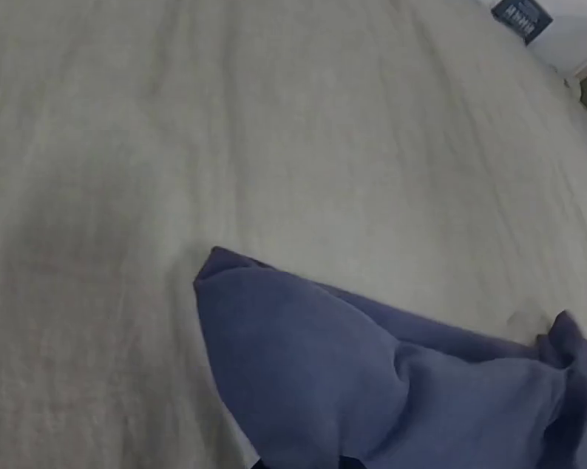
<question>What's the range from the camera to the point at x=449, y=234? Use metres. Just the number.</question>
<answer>0.260</answer>
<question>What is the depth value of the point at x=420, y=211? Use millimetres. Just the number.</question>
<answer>252</answer>
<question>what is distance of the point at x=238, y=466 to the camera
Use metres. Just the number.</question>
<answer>0.122</answer>
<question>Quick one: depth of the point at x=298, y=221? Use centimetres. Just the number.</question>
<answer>18.9</answer>
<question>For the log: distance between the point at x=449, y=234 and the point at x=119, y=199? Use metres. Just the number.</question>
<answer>0.200</answer>
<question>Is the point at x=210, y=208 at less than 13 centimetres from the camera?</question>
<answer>No</answer>
